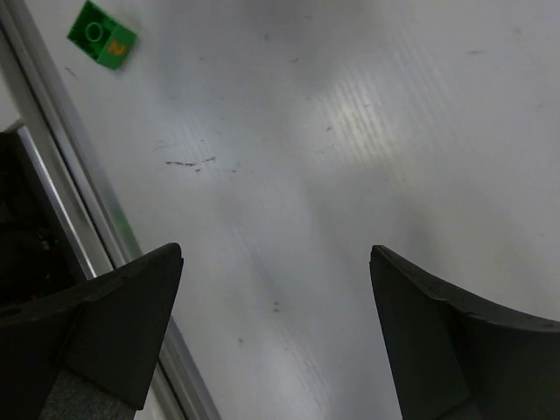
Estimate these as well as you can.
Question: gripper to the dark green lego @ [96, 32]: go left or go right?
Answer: left

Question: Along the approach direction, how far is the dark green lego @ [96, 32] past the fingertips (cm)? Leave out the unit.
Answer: 17.0

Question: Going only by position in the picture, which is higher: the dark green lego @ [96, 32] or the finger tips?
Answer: the dark green lego @ [96, 32]

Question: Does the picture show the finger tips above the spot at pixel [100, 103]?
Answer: no

